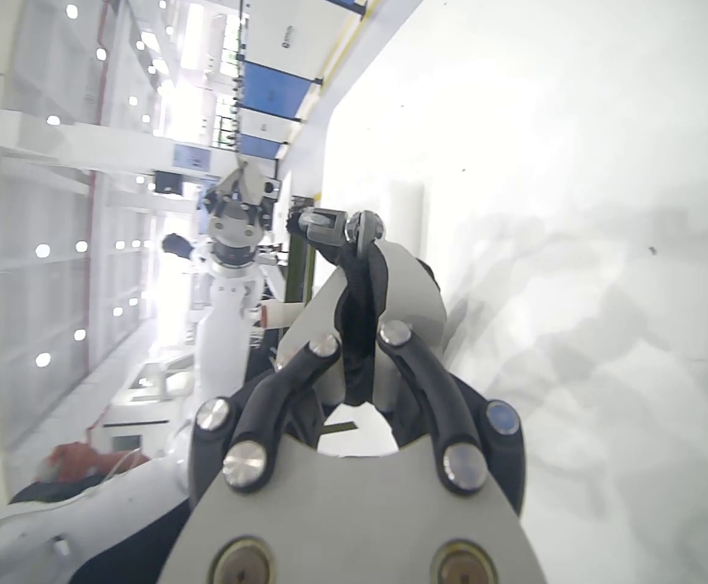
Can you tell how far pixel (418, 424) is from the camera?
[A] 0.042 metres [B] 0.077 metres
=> B
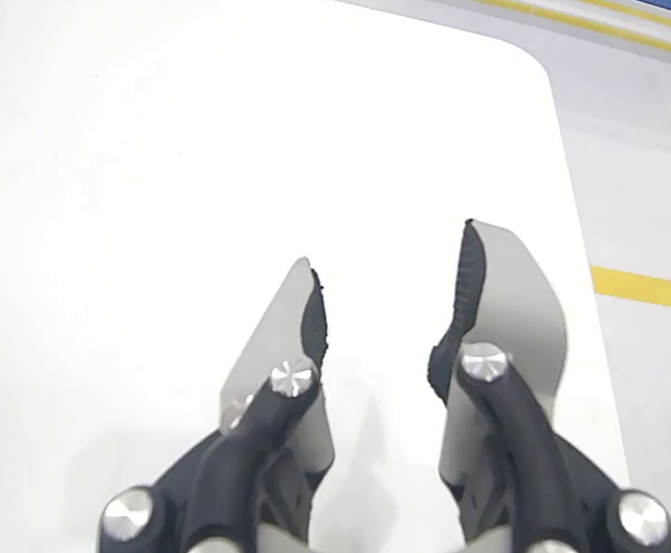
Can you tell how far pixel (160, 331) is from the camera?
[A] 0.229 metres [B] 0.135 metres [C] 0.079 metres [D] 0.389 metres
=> A
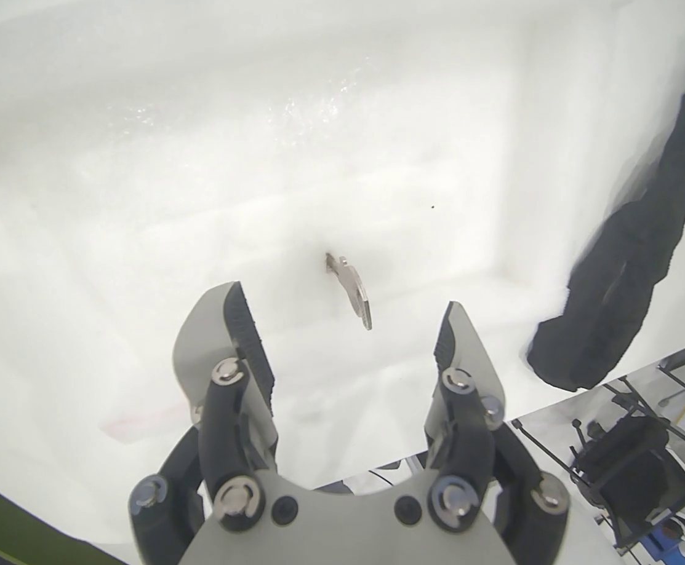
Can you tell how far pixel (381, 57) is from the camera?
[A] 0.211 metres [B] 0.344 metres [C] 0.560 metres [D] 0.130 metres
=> D
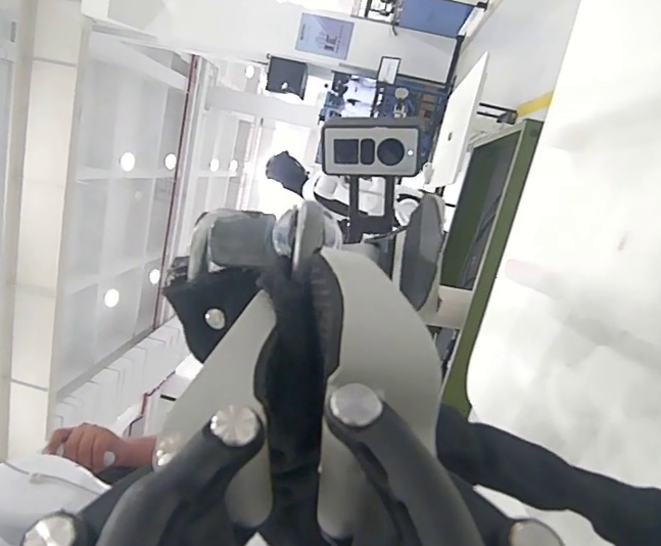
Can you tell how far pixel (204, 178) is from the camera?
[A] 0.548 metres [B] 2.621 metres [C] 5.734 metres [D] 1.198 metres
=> C
